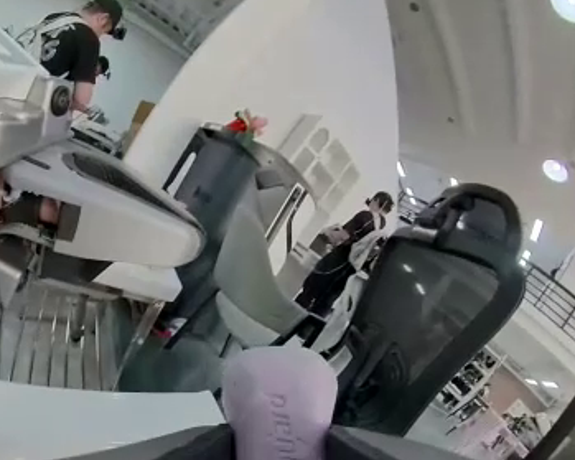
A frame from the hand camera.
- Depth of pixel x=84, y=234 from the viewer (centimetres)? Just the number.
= 10.2
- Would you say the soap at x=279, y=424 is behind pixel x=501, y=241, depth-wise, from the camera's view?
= no
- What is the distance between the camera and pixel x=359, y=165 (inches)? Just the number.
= 123.8
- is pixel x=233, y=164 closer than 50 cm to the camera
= no
